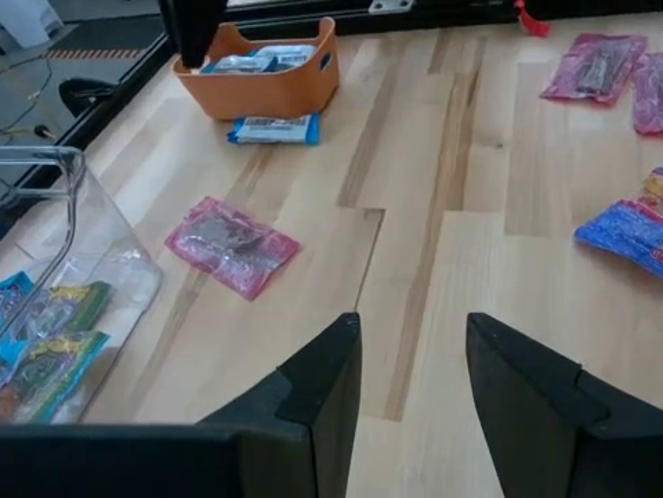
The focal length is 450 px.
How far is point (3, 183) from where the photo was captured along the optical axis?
1.545ft

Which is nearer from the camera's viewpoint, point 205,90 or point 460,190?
point 460,190

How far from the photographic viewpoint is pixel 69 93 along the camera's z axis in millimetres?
559

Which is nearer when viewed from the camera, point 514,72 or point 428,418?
point 428,418

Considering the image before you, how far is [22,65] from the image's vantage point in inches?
129.47

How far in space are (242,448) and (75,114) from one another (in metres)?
0.629

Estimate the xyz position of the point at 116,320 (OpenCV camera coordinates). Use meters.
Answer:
(-0.154, 0.052, 0.338)

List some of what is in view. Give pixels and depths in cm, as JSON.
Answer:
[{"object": "orange bowl", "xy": [260, 83], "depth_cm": 41.1}]

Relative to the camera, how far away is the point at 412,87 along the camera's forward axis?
0.435m

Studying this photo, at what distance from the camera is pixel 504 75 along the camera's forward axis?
0.410 meters

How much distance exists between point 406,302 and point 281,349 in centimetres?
8.5

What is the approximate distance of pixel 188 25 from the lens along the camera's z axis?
0.283 meters

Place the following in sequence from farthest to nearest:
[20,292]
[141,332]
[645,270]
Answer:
[20,292], [141,332], [645,270]

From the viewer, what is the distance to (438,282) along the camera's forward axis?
0.935 feet

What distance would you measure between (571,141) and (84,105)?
1.749 feet

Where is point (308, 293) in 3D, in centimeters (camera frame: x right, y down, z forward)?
(-1.5, 3.1, 30.8)

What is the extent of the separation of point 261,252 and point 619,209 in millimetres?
251

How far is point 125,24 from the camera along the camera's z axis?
3.350 m
